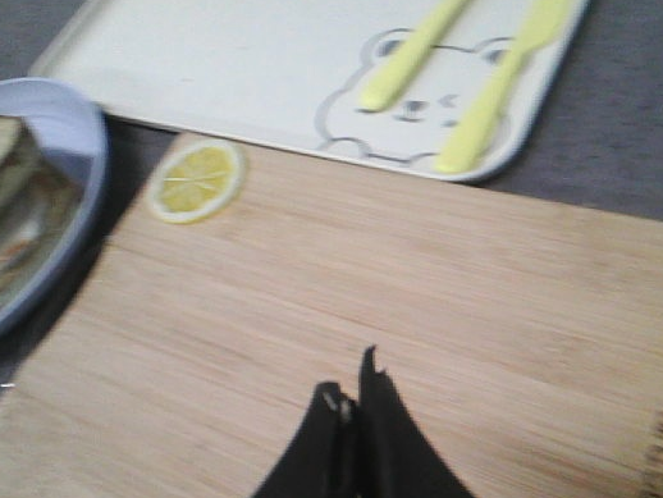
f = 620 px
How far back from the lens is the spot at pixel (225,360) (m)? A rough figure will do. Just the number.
0.31
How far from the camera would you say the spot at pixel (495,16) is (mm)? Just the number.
370
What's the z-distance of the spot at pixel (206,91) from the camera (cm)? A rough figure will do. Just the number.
42
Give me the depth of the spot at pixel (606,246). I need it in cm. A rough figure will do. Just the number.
27
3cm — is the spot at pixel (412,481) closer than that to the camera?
no
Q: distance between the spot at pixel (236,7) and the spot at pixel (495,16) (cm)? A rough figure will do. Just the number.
19
